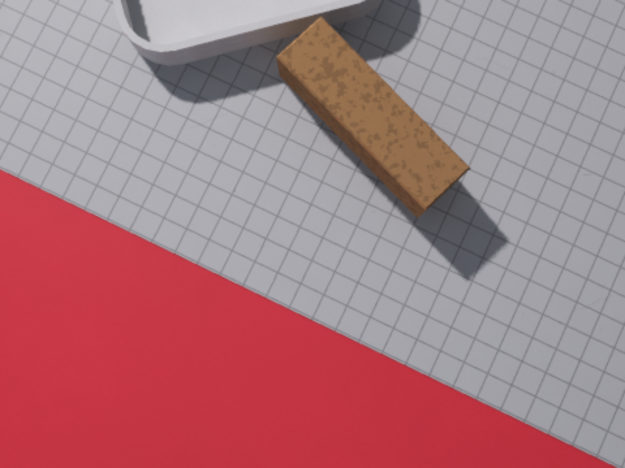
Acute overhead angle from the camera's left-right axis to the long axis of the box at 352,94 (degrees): 47 degrees
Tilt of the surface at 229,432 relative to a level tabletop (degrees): 0 degrees
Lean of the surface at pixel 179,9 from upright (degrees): 90 degrees
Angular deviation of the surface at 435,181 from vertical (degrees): 90 degrees
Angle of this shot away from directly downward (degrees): 6 degrees
